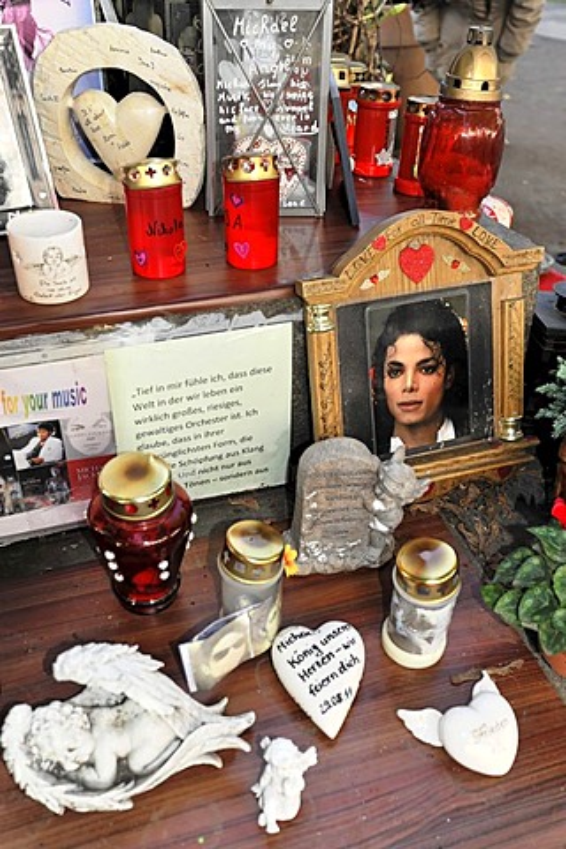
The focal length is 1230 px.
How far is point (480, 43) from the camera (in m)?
1.26
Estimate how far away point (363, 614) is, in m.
1.18
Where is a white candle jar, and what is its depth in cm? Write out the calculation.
Location: (421, 602)
Endpoints: (409, 667), (432, 538)
Span in the image = √((432 − 409)² + (667 − 538)²) = 131 px
Actual span ≈ 11.6 cm
Distance from the camera = focal length × actual span ÷ span in the image = 1230 × 11.6 ÷ 131 = 108.9 cm
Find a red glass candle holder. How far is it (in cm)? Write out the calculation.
Location: (464, 131)
Endpoints: (451, 211), (481, 27)
Span in the image = √((481 − 451)² + (211 − 27)²) = 186 px
Actual span ≈ 19.7 cm
Distance from the camera = focal length × actual span ÷ span in the image = 1230 × 19.7 ÷ 186 = 130.3 cm
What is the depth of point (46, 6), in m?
1.38
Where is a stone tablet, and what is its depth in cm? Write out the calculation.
Location: (349, 506)
Endpoints: (308, 573), (398, 450)
Span in the image = √((398 − 308)² + (573 − 450)²) = 152 px
Actual span ≈ 14.8 cm
Distance from the camera = focal length × actual span ÷ span in the image = 1230 × 14.8 ÷ 152 = 119.8 cm
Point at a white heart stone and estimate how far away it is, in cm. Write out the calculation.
Location: (471, 729)
Endpoints: (398, 717), (517, 738)
Span in the image = √((517 − 398)² + (738 − 717)²) = 121 px
Actual span ≈ 10.4 cm
Distance from the camera = focal length × actual span ÷ span in the image = 1230 × 10.4 ÷ 121 = 105.7 cm
